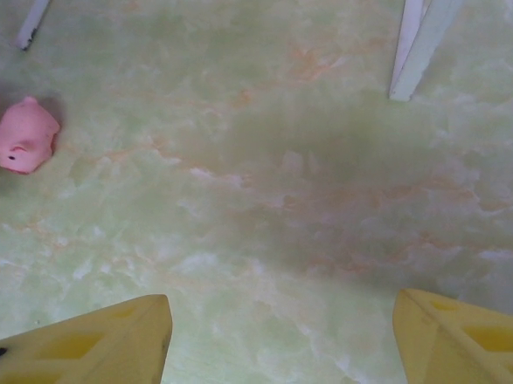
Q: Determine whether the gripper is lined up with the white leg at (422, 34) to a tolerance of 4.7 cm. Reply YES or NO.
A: NO
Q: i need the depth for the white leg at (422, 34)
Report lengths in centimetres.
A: 15.3 cm
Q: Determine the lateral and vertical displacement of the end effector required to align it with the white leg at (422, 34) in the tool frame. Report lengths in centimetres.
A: right: 6.5 cm, up: 6.6 cm
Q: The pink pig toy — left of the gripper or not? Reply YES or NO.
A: YES
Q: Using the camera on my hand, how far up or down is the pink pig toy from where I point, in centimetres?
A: up: 0.6 cm
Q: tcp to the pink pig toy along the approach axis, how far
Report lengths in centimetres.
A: 13.3 cm
